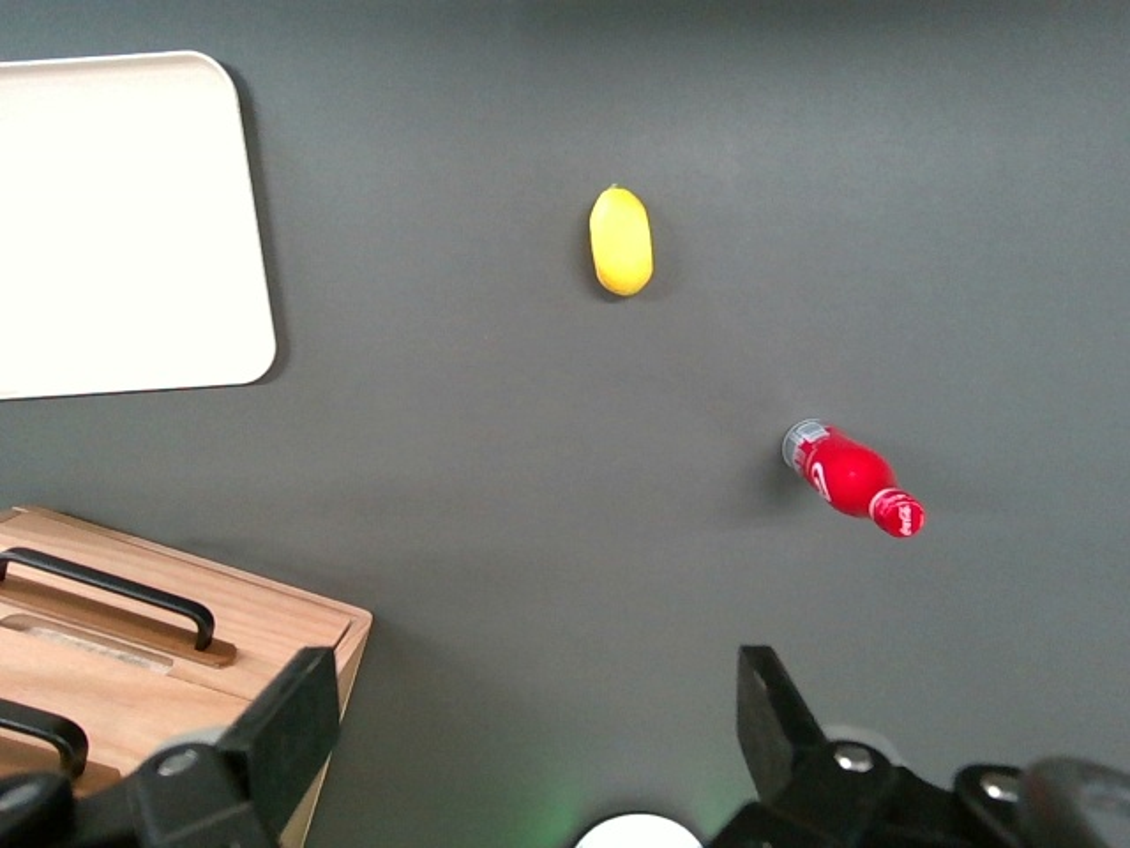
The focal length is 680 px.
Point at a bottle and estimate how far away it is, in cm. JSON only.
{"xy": [853, 477], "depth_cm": 47.5}
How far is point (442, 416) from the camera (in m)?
0.59
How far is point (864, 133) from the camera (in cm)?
54.8
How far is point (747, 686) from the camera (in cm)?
12.2
